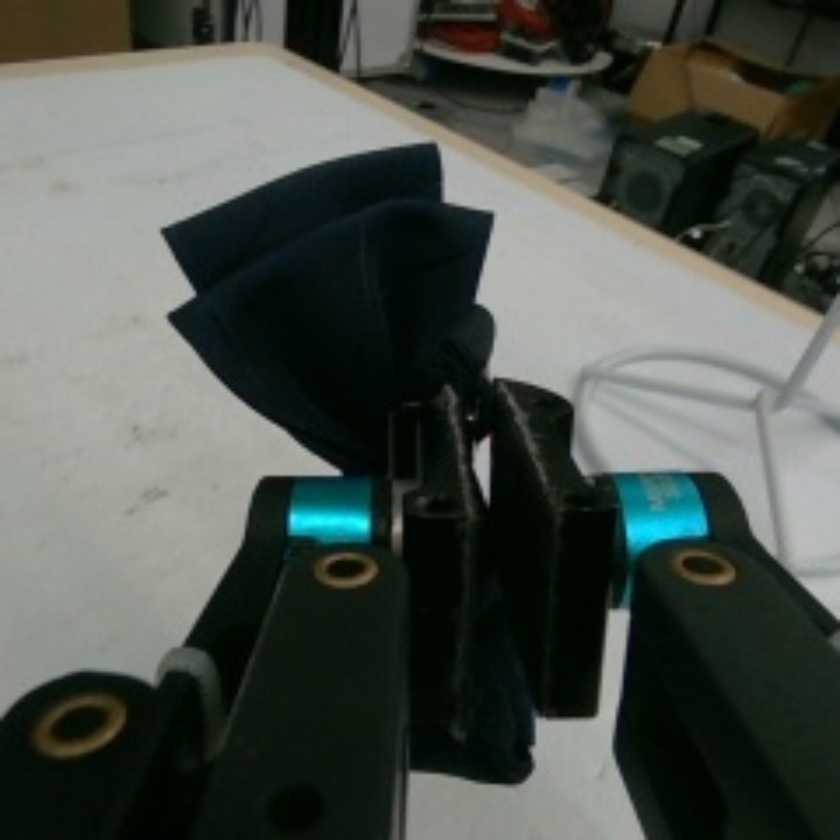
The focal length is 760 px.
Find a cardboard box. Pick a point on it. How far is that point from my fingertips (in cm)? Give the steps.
Where the fingertips would meet: at (454, 477), depth ≈ 11.2 cm
Cardboard box: at (701, 78), depth ≈ 234.7 cm
Ahead = object depth − fingertip depth = 234.7 − 11.2 = 223.5 cm
Right of the fingertips ≈ 95.0 cm
Down from the fingertips ≈ -107.5 cm
Total distance = √(ahead² + right² + down²) = √(223.5² + 95.0² + (-107.5)²) = 265.6 cm
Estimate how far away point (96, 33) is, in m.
1.842
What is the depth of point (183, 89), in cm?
57.4
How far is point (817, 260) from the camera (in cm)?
195.7
